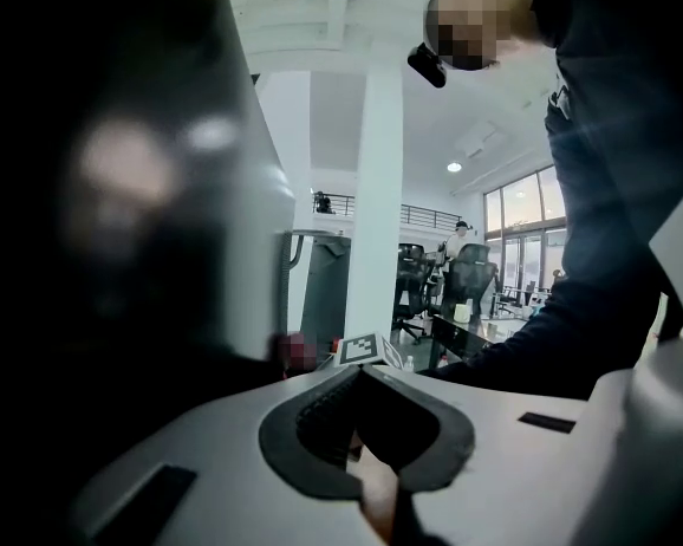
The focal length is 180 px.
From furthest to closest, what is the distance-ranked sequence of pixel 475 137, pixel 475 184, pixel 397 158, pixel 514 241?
pixel 475 184
pixel 514 241
pixel 475 137
pixel 397 158

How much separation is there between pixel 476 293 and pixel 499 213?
6381 mm

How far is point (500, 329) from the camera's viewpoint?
0.777m

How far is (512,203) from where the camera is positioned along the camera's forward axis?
448.5cm

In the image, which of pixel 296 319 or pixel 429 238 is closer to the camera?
pixel 296 319

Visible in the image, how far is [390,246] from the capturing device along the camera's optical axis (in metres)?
0.826

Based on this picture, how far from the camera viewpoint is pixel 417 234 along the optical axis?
23.184ft

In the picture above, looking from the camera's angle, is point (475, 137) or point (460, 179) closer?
point (475, 137)

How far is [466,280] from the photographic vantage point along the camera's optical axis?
145.5cm

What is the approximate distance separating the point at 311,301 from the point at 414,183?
7549 mm

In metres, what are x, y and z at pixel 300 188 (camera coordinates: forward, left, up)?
(3.022, 0.745, 1.515)

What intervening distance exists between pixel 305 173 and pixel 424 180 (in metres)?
5.709

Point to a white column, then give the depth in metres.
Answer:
(377, 205), 0.816 metres

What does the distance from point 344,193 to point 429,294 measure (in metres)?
6.113

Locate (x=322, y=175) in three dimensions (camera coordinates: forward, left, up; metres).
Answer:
(6.650, 0.823, 3.900)

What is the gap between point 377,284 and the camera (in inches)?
32.73

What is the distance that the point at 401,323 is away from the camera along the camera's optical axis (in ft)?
7.237

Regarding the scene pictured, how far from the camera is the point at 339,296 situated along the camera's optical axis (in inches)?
50.33
